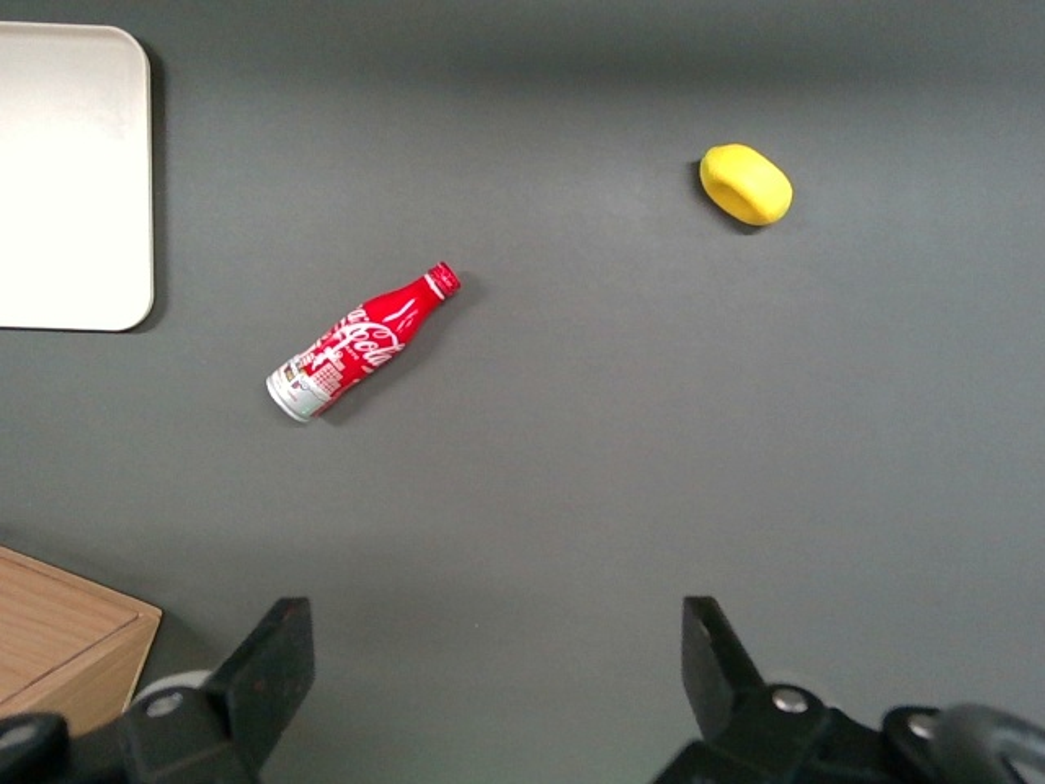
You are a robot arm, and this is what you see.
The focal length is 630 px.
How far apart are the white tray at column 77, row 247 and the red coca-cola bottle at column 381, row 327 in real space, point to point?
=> 305mm
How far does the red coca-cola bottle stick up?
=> 51mm
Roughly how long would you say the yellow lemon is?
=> 84mm
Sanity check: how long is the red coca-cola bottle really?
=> 186mm
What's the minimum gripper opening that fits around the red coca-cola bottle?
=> 49mm
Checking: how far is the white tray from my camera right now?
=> 574mm
